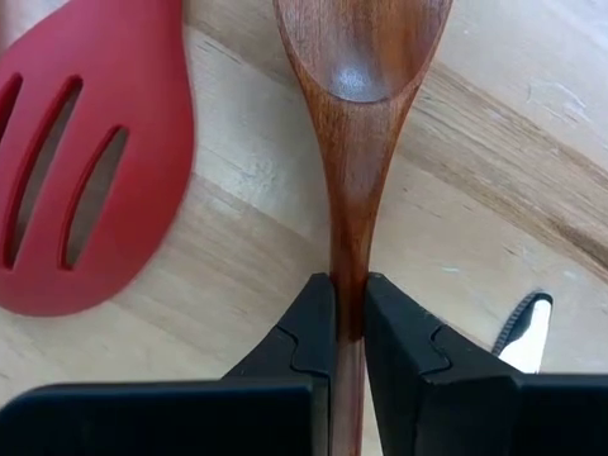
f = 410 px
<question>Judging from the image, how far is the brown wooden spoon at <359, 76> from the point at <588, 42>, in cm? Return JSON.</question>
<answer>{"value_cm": 6.6}</answer>
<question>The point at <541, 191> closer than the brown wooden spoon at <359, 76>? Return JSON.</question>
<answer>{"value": false}</answer>
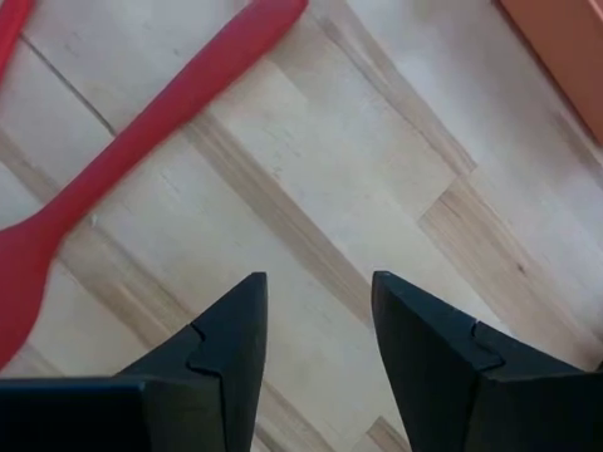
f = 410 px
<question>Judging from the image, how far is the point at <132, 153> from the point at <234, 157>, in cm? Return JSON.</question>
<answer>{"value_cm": 4.8}</answer>
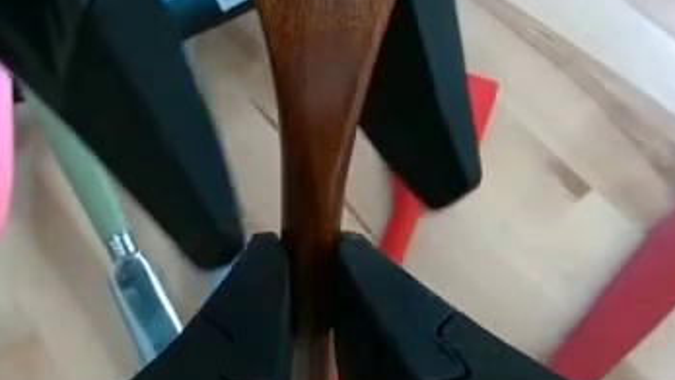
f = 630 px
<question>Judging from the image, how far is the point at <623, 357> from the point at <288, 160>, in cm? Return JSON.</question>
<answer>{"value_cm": 20.8}</answer>
